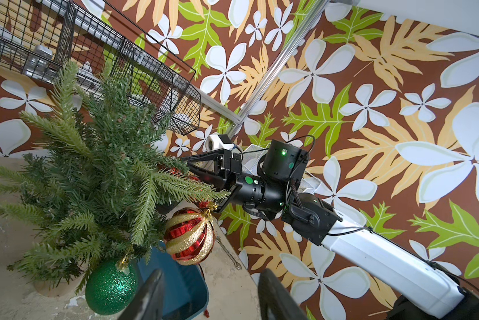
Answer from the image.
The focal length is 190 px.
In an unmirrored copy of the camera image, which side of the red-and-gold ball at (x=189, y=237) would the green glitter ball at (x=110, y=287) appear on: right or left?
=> Left
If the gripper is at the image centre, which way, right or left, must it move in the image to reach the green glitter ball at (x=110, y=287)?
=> Left
